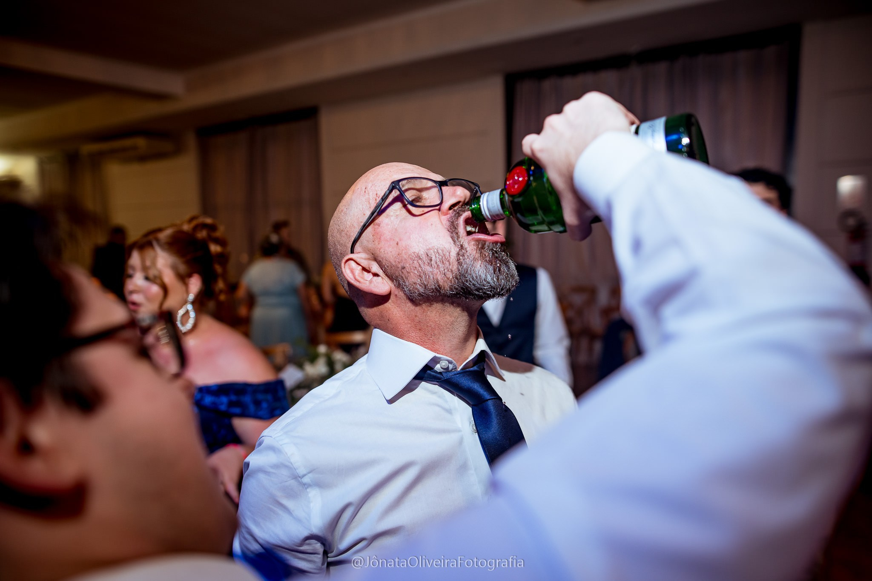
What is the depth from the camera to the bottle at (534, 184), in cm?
59.6
